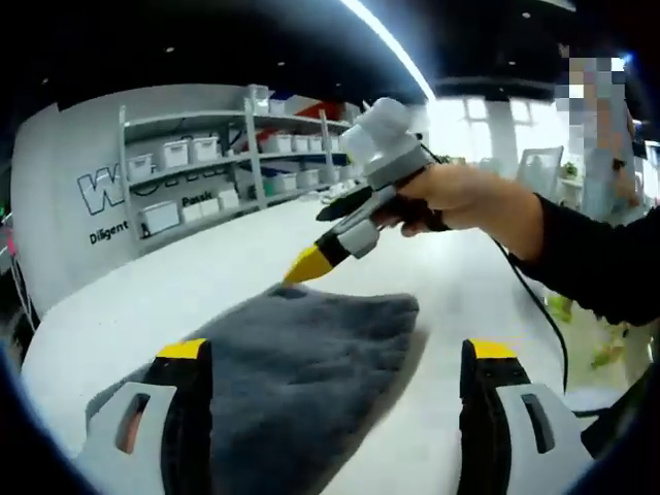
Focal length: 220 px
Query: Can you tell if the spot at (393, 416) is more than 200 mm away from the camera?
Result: Nope.
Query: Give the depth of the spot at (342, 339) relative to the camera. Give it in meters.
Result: Approximately 0.162 m.
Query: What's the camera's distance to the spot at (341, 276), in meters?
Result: Approximately 0.336 m.
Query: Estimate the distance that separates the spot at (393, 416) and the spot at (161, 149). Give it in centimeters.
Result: Approximately 228.1 cm.
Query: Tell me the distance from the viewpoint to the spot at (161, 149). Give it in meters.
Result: Approximately 1.376 m.
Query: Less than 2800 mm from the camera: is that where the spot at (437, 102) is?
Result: Nope.
